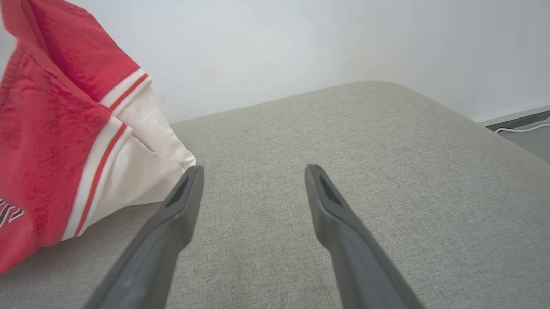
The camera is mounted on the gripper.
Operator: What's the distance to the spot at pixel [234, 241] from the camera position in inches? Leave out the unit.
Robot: 8.0
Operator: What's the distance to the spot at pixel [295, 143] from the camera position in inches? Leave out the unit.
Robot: 11.8
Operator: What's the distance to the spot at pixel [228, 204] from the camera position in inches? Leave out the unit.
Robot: 9.1
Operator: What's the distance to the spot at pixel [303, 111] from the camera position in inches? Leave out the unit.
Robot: 14.7
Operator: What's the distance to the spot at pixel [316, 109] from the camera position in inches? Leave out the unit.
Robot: 14.6
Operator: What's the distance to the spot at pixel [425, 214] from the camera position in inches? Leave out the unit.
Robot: 8.1
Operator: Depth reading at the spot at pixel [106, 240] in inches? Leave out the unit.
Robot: 8.5
